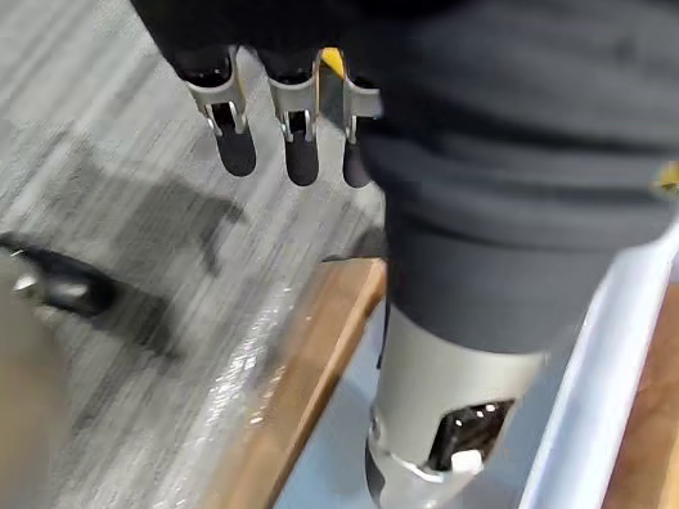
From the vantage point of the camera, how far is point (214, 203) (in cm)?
60.3

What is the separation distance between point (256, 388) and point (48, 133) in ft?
1.498

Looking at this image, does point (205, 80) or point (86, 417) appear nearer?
point (205, 80)

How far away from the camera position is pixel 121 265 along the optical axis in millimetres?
548

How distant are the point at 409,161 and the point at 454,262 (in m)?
0.018

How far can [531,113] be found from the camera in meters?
0.049

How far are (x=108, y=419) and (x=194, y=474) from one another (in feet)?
0.468

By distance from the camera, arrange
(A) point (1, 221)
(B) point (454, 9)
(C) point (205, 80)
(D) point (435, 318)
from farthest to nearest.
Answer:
(A) point (1, 221) → (C) point (205, 80) → (D) point (435, 318) → (B) point (454, 9)

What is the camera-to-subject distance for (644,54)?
4.3 cm

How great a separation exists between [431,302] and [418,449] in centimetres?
4.2

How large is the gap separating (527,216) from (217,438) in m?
0.619

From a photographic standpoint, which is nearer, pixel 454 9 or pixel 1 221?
pixel 454 9

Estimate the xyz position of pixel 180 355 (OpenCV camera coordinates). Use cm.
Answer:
(-22.8, 14.6, 56.2)

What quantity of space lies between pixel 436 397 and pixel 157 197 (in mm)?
583

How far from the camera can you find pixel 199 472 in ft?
1.821

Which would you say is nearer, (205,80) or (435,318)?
(435,318)

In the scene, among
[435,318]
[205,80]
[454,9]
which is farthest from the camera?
[205,80]

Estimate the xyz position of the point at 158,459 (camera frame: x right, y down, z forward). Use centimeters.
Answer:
(-25.1, 28.6, 53.7)

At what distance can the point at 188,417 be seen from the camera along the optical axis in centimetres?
55.7

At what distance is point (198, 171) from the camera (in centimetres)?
60.1

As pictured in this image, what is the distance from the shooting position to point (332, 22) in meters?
0.063

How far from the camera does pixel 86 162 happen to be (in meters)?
0.553

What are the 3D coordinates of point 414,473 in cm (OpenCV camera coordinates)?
(1.9, 5.5, 9.4)
